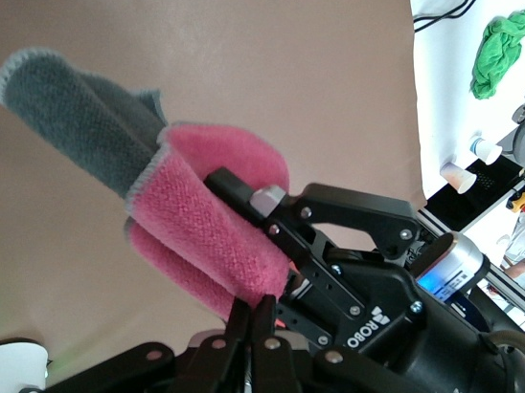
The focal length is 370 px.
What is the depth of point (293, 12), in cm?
56.8
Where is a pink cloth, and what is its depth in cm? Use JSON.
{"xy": [222, 259], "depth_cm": 15.0}
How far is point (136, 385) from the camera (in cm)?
10.1
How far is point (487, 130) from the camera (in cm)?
121.3
